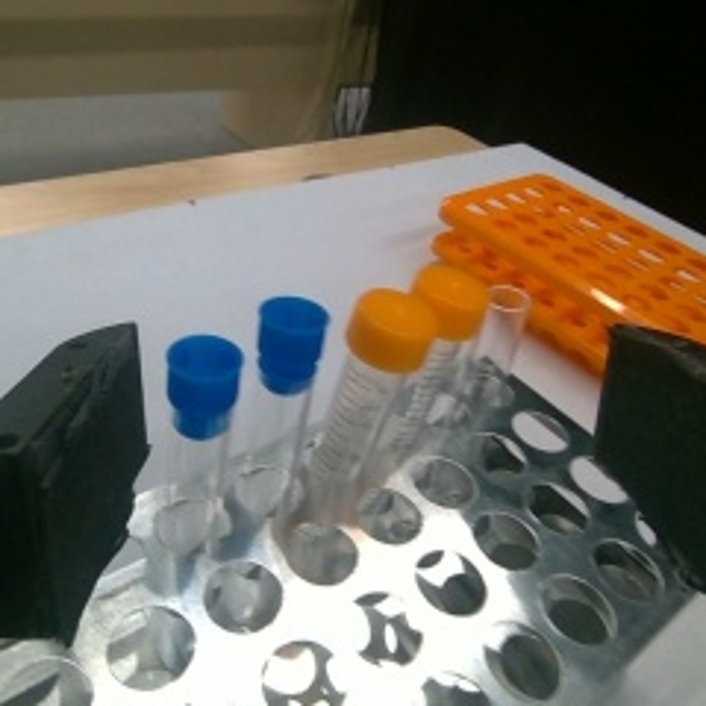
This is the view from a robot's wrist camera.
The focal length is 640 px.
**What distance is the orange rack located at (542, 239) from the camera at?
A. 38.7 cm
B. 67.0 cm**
A. 38.7 cm

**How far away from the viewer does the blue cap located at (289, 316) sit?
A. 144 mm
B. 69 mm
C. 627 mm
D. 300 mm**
A. 144 mm

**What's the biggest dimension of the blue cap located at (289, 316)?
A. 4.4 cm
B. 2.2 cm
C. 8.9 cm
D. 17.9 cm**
B. 2.2 cm

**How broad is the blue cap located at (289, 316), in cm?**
1.4 cm.

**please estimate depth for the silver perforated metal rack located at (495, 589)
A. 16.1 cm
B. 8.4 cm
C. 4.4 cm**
A. 16.1 cm

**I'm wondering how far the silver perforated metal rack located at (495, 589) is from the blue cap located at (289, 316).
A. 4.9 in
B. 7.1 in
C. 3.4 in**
C. 3.4 in

